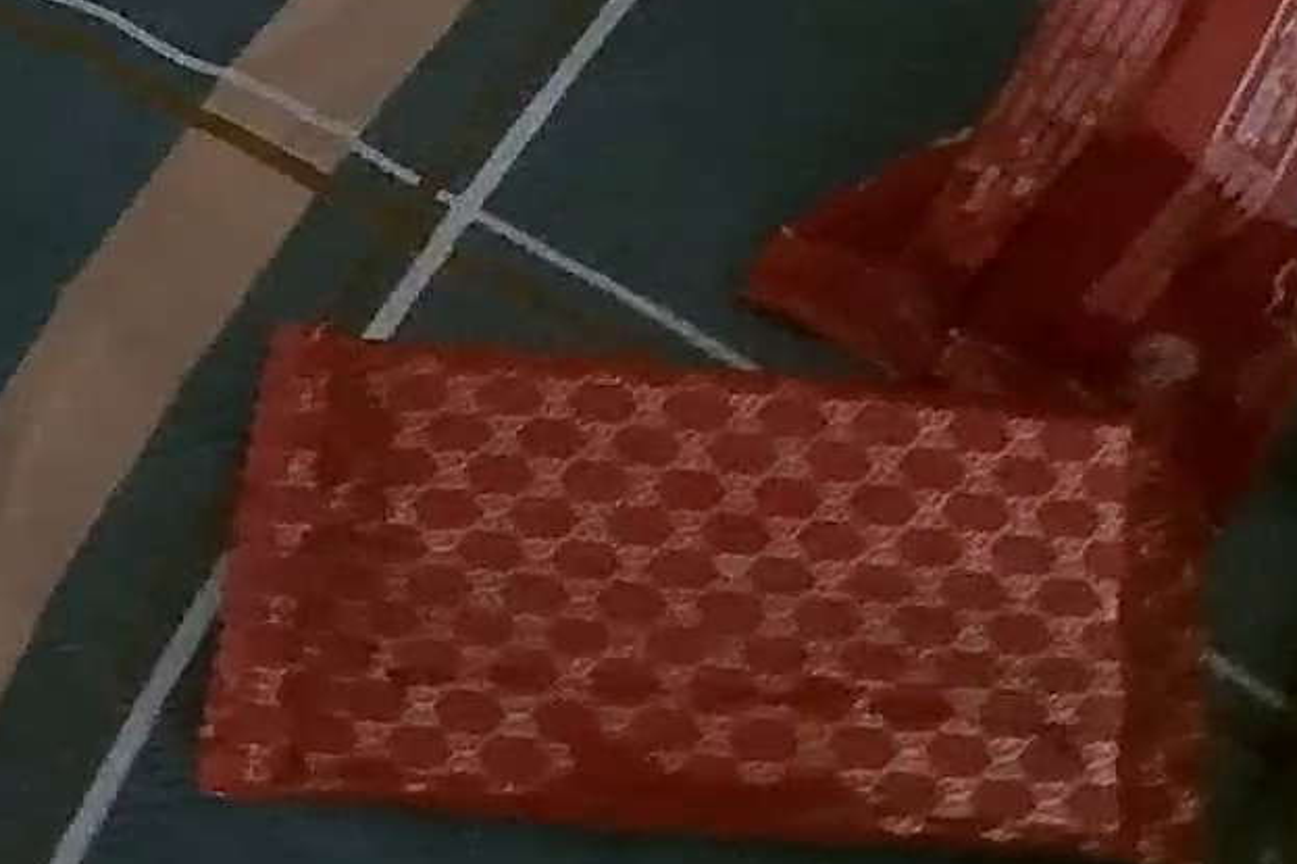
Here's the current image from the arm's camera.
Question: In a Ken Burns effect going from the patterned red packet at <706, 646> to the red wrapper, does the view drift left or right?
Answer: right

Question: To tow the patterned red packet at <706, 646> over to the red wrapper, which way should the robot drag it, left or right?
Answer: right

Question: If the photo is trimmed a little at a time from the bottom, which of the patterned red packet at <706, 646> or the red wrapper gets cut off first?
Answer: the patterned red packet

